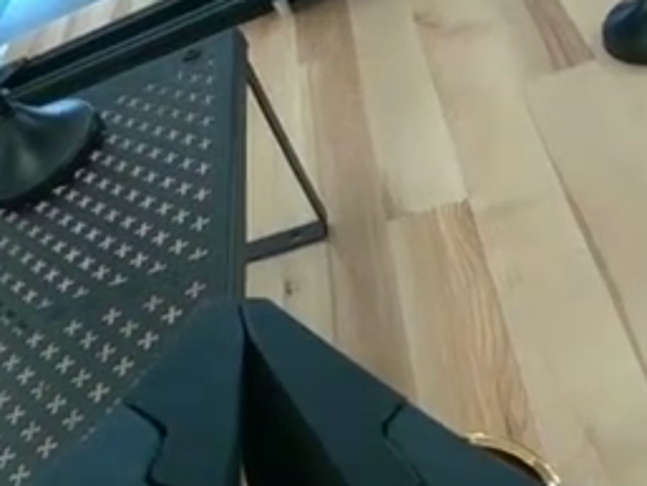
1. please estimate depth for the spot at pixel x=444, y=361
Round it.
Roughly 39 centimetres from the viewpoint.
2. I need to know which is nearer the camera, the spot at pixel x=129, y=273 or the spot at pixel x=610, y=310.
It looks like the spot at pixel x=129, y=273 is nearer.
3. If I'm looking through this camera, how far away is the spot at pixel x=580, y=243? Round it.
42 centimetres or so.
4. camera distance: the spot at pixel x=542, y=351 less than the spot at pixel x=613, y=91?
Yep.
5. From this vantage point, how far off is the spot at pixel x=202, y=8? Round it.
75 centimetres, roughly.
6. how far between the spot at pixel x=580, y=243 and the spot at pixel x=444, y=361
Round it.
That's roughly 9 centimetres.
